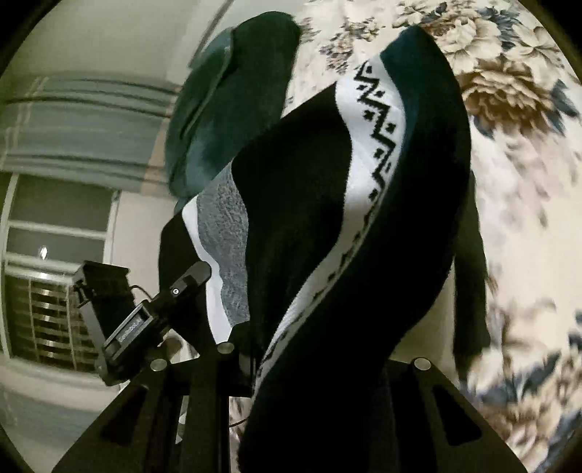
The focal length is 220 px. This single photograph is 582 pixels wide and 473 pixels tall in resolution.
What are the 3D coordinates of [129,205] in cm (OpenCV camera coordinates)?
(-106.6, -27.5, 120.1)

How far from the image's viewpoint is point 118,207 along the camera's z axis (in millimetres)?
1155

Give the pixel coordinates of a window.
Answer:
(47, 320)

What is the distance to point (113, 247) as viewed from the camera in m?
1.15

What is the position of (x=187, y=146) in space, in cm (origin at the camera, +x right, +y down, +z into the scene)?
(-32.9, -32.5, 61.8)

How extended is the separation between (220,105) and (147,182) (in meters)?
1.02

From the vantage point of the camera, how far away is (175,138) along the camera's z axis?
64.8cm

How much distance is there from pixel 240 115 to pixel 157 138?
3.850ft

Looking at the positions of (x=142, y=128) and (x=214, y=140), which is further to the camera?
(x=142, y=128)

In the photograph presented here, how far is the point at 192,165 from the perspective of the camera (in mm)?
574

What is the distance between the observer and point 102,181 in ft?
3.33

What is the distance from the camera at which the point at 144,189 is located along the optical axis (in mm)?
1213

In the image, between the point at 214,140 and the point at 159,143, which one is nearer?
the point at 214,140

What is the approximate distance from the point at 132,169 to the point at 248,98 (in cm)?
115.6

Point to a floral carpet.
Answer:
(527, 182)

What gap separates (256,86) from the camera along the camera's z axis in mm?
520

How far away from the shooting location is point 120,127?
42.48 inches

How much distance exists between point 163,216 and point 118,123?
2.696ft

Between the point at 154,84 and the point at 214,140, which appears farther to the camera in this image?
the point at 154,84
